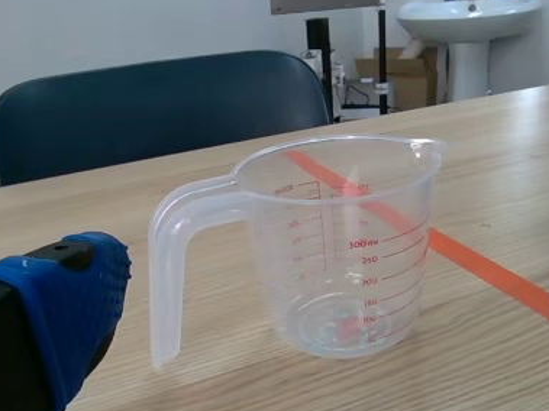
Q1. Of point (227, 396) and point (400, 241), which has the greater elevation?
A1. point (400, 241)

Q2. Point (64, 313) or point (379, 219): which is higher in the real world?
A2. point (64, 313)

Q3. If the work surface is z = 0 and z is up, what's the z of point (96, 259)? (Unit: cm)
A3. 12.4 centimeters

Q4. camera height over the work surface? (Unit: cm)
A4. 16.8 centimeters

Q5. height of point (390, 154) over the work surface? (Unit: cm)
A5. 8.3 centimeters

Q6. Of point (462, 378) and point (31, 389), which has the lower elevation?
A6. point (462, 378)

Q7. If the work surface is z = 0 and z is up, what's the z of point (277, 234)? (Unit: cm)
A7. 7.2 centimeters

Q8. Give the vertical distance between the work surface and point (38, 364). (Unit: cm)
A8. 11.5 centimeters

